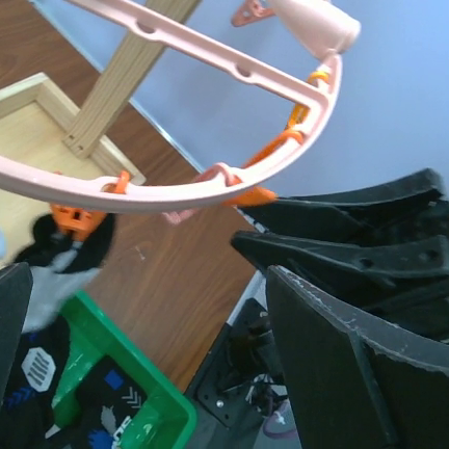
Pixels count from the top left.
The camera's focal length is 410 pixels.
How far should I advance the hand so its fingertips are level with the green basket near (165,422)?
Answer: 50 millimeters
Tell me the sideways distance I'd have to cover to line up with the green basket.
Answer: right by 5 millimeters
